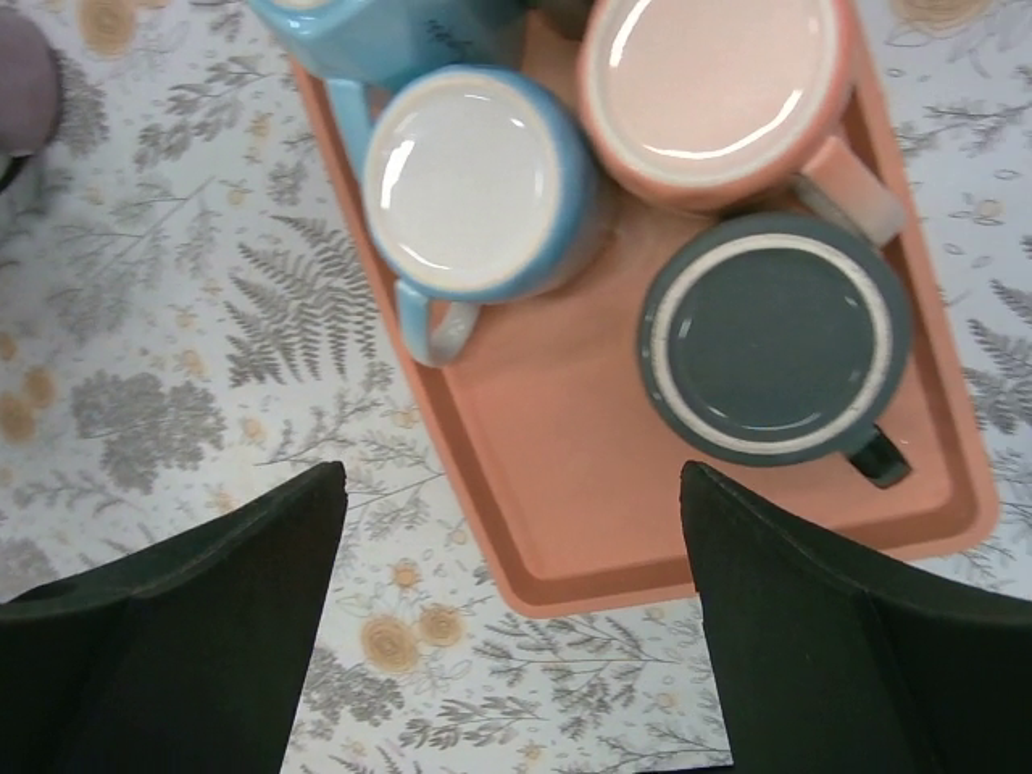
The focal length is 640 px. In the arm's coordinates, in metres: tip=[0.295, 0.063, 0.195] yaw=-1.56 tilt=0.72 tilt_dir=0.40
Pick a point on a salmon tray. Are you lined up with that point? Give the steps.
Salmon tray: at (645, 532)
Spot straight below the gripper: (626, 363)
Error right in the image ≈ 0.013 m
Error up in the image ≈ -0.087 m
Image right, in the arm's axes = (cos(yaw), sin(yaw)) = (cos(-1.56), sin(-1.56)) = (0.011, -1.000)
Image up, in the arm's axes = (-sin(yaw), cos(yaw)) = (1.000, 0.011)
Move = error right · image right + error up · image up = 0.013 · (0.011, -1.000) + (-0.087) · (1.000, 0.011) = (-0.087, -0.014) m
Goal = tip + move = (0.295, 0.063) + (-0.087, -0.014) = (0.208, 0.049) m
Length of the move = √((-0.087)² + (-0.014)²) = 0.088 m
Lined up (within 0.02 m)? 0.088 ≥ 0.02, so no
